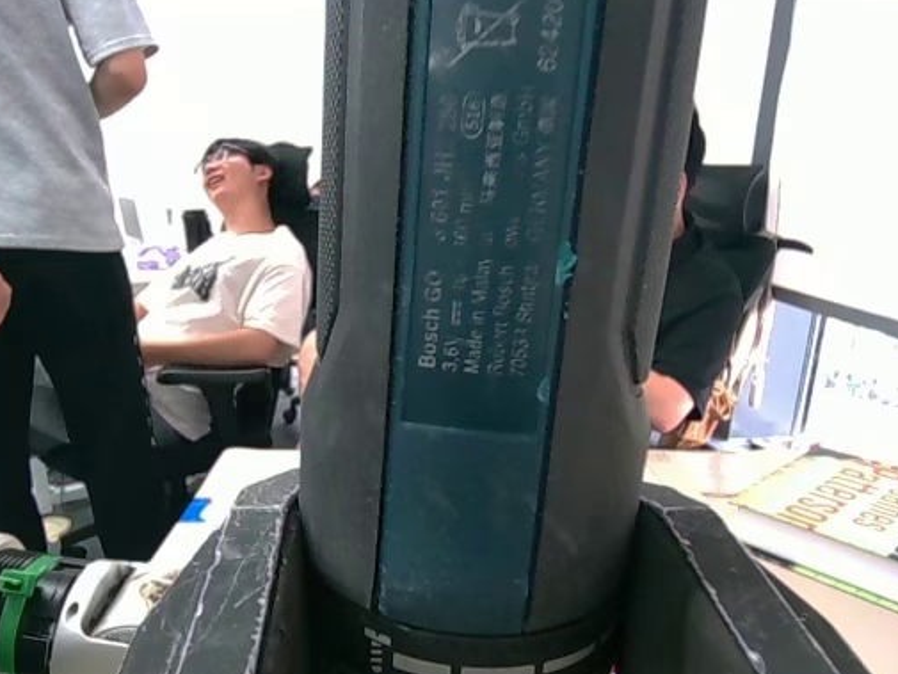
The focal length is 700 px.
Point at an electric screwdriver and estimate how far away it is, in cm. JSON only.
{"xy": [507, 123], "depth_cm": 5.8}
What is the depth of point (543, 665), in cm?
7.2
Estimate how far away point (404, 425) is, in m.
0.07
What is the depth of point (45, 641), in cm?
29.4
